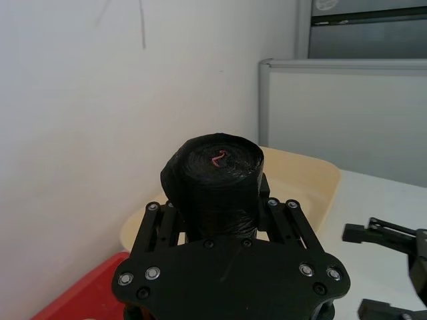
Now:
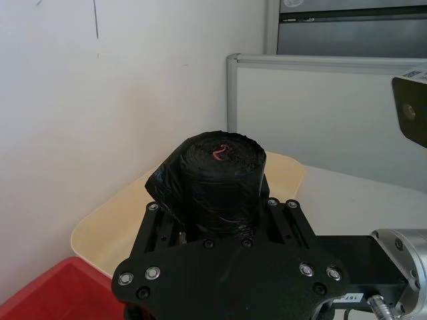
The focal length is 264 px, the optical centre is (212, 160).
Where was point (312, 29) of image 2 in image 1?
[346, 31]
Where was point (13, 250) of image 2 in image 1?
[69, 244]
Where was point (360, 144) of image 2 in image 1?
[398, 147]
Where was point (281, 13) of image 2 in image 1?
[313, 16]
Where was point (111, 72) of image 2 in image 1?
[154, 81]
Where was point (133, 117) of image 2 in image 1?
[173, 123]
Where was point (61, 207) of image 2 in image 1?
[109, 206]
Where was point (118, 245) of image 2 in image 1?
hidden
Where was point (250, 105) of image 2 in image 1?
[282, 108]
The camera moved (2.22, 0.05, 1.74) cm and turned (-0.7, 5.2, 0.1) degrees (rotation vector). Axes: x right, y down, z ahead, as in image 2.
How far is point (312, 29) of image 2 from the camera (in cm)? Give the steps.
Same point in image 1: (346, 31)
Lens distortion: small
Without the rotation = (346, 31) rotated by (0.7, -5.2, -0.1) degrees = (318, 32)
Disparity in x = 318 - 312 = 6 px, too small to triangulate
Estimated depth ≈ 69.6 cm
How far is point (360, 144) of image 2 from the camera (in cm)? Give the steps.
Same point in image 1: (398, 147)
Lens distortion: small
Without the rotation = (398, 147) rotated by (0.7, -5.2, -0.1) degrees = (364, 144)
Disparity in x = 364 - 360 = 4 px, too small to triangulate
Estimated depth ≈ 62.2 cm
